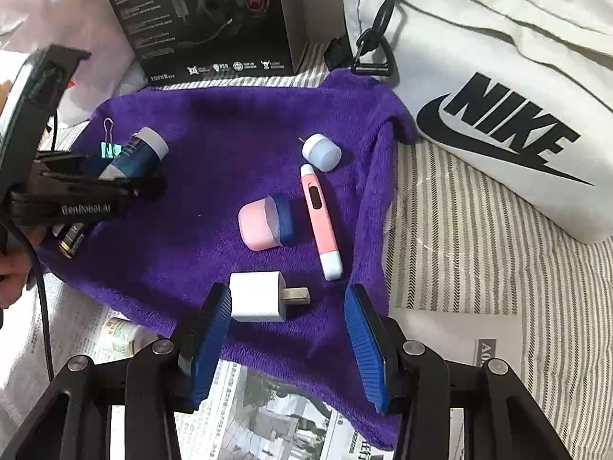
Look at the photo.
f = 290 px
<question>If the bottle @ (x=138, y=153) drifted to the right in the image and the pink-and-blue jar didn't move, would the two get closer horizontally? Answer in JSON.</question>
<answer>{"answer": "yes"}</answer>
<question>If this photo were flipped upside down, would the white charger plug appear above the pink-and-blue jar? Answer in JSON.</question>
<answer>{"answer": "yes"}</answer>
<question>To carry the bottle @ (x=138, y=153) over to the pink-and-blue jar, should the arm head toward the left side of the frame? Answer in JSON.</question>
<answer>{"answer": "no"}</answer>
